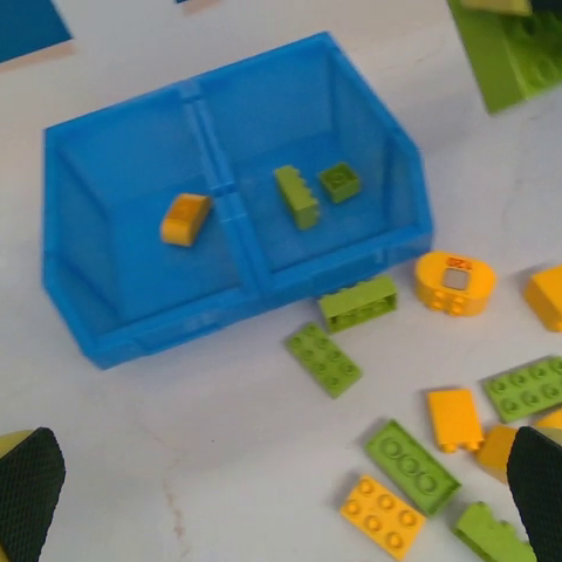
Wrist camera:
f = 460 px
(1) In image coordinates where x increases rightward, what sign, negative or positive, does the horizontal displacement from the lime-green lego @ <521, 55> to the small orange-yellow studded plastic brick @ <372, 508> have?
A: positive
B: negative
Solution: B
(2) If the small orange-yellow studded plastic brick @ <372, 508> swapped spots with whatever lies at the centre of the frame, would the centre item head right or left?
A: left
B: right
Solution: B
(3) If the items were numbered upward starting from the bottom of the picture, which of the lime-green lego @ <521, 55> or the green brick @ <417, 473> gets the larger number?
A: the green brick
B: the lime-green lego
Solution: B
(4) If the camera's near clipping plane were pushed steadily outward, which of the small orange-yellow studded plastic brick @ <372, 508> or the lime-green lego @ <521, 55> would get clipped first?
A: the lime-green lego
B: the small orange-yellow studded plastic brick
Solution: A
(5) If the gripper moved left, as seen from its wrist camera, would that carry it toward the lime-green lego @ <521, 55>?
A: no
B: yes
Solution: A
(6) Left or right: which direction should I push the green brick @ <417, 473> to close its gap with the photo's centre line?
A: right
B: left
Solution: B
